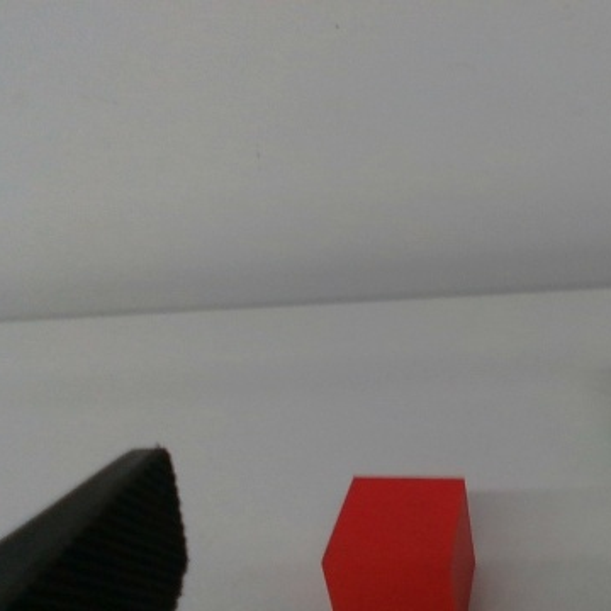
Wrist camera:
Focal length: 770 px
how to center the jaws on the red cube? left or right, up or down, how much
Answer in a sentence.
Depth aside, aligning with the red cube needs a move of 1.6 centimeters to the left and 10.5 centimeters down.

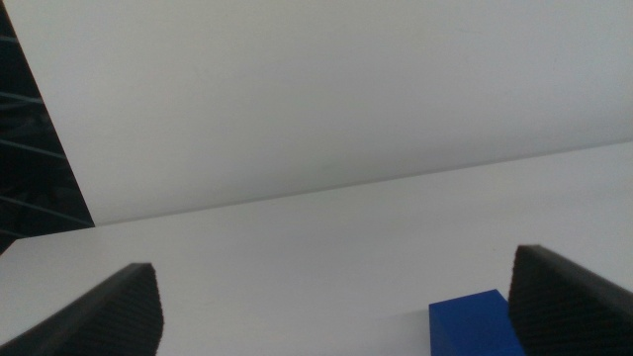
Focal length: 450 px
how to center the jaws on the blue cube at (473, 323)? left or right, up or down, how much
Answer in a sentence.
Depth aside, aligning with the blue cube at (473, 323) needs a move of 9.2 centimeters to the right and 11.6 centimeters down.

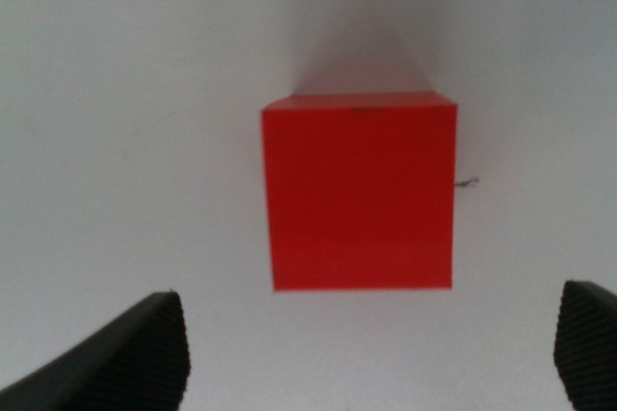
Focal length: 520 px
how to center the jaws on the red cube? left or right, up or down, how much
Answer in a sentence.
Depth aside, aligning with the red cube needs a move of 0.4 centimeters to the left and 2.8 centimeters up.

